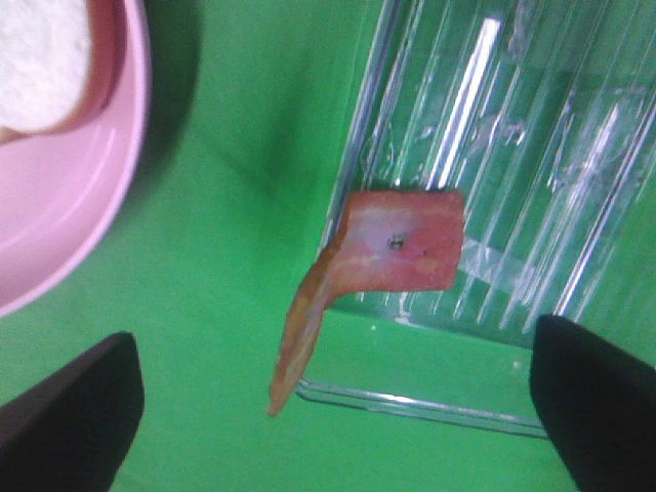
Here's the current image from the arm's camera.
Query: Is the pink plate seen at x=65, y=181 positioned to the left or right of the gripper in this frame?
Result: Left.
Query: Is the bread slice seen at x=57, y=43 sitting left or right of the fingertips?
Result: Left.
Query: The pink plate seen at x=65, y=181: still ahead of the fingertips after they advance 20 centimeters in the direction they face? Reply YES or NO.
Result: NO.
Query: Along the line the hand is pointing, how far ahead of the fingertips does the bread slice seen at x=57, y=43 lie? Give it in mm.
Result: Approx. 67 millimeters.
